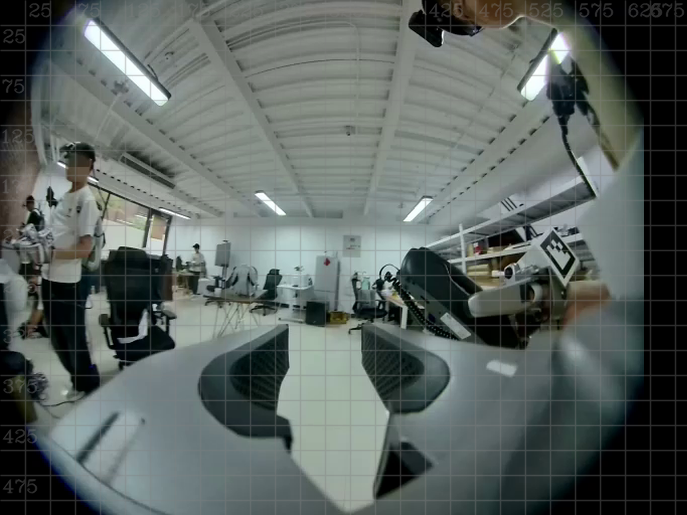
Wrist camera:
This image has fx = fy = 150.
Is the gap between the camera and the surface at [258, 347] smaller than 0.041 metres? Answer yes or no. No.
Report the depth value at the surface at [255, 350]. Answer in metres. The distance between the lens and the surface at [255, 350] is 0.058 metres.
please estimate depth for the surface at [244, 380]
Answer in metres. The depth of the surface at [244, 380] is 0.049 metres.
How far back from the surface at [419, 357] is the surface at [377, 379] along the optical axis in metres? The surface at [377, 379] is more remote from the camera than the surface at [419, 357] by 0.023 metres.
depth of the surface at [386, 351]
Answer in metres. From the viewpoint of this photo, the surface at [386, 351] is 0.065 metres away.
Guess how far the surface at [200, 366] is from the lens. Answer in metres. The z-distance from the camera to the surface at [200, 366] is 0.037 metres.
